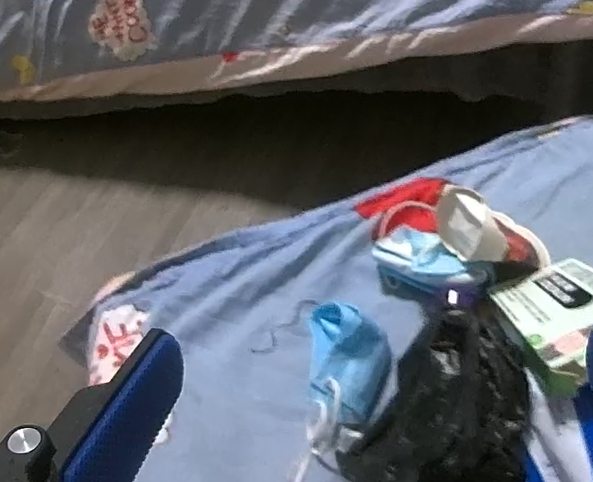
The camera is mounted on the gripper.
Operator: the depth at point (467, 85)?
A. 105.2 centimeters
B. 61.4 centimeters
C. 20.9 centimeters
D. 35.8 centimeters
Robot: B. 61.4 centimeters
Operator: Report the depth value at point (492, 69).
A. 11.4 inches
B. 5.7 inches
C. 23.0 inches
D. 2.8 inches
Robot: C. 23.0 inches
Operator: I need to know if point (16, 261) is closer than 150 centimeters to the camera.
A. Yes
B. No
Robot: A. Yes
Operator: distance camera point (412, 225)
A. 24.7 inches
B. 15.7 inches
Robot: B. 15.7 inches
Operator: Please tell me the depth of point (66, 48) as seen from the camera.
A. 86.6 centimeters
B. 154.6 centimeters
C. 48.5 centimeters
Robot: A. 86.6 centimeters
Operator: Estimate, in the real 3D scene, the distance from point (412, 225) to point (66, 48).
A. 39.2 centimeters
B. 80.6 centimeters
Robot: B. 80.6 centimeters
